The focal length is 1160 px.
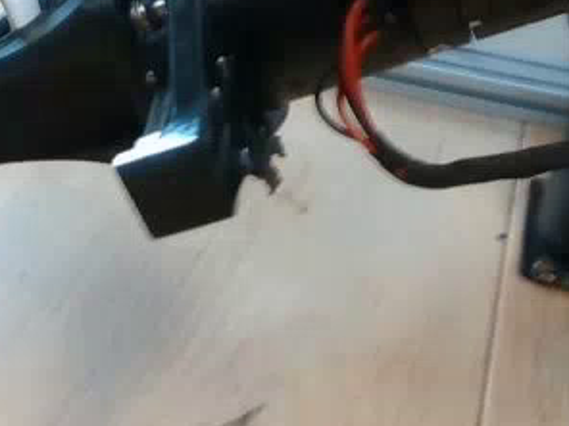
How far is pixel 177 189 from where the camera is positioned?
0.23m

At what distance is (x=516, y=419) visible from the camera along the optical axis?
436 mm

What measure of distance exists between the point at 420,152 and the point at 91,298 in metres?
0.20

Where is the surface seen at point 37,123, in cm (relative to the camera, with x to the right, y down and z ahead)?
(-6.3, -2.3, 29.4)

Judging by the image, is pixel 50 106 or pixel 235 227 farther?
pixel 235 227

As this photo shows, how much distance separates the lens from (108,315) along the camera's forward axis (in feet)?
1.48

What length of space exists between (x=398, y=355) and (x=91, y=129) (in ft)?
0.67

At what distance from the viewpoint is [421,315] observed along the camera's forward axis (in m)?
0.48

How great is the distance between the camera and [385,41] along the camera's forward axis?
0.28m

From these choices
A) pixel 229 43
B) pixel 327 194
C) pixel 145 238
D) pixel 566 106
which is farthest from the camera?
pixel 566 106

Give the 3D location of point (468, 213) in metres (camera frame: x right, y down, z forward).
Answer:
(0.084, 0.000, 0.545)

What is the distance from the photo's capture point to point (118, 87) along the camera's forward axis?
0.927ft

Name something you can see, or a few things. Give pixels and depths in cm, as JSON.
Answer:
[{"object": "small angular black block", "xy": [191, 175], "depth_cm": 23.3}, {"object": "desk", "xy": [181, 396], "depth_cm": 42.2}]

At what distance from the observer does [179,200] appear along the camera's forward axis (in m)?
0.24

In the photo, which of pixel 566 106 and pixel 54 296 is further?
pixel 566 106

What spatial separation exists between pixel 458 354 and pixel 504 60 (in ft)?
0.73

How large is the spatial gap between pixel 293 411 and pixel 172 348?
0.174 ft

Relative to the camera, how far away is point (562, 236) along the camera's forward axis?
0.50m
